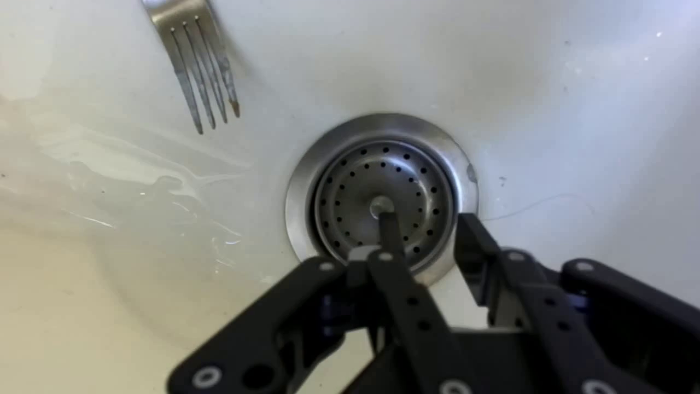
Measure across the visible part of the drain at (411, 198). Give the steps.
True size ≈ 10.9 cm
Opposite edges: (290, 176), (477, 210)
Size in pixels = √((477 − 290)² + (210 − 176)²) = 190 px
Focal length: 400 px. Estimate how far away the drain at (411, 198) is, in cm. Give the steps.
Distance from the camera = focal length × true size / size in pixels = 400 × 10.9 / 190 = 22.9 cm
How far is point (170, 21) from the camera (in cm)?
17.4
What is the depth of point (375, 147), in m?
0.218
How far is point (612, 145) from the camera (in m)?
0.223
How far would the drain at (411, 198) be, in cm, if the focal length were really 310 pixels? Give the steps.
Distance from the camera = focal length × true size / size in pixels = 310 × 10.9 / 190 = 17.8 cm
